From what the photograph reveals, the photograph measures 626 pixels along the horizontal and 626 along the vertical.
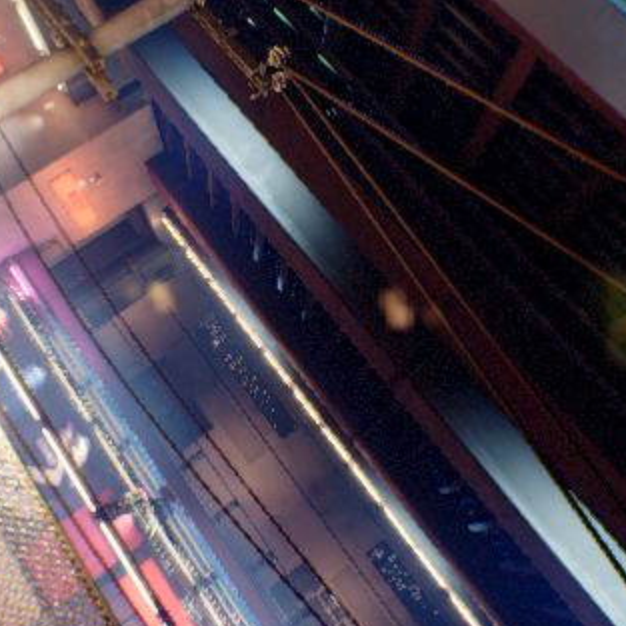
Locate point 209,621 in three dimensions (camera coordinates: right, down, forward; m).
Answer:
(-4.10, 11.89, 24.67)

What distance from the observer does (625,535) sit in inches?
439

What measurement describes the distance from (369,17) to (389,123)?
1830 mm

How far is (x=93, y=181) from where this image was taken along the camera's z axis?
28.2m

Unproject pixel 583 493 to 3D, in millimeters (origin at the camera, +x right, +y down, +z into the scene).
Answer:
(4591, 3092, 11501)

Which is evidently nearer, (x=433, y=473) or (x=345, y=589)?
(x=433, y=473)

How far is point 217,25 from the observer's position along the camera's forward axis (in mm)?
4577

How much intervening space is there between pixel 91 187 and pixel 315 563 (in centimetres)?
3006

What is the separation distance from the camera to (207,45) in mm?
13306

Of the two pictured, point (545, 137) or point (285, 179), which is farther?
point (285, 179)

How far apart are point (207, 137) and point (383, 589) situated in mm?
36683

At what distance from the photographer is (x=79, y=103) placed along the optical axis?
87.3ft

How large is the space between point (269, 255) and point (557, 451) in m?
18.1

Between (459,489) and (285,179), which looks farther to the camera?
(459,489)

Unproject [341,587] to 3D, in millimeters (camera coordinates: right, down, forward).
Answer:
(1745, 18870, 44762)

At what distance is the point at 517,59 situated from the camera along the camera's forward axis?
338 inches

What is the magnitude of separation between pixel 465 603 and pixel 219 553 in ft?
39.0

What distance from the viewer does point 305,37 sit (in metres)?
11.9

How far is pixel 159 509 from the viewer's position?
17.5m

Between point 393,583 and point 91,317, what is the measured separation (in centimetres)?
3267

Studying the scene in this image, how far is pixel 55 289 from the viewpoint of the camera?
2864cm

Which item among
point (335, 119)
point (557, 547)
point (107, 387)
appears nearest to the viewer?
point (335, 119)

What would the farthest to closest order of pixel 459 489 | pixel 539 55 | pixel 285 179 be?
pixel 459 489 > pixel 285 179 > pixel 539 55
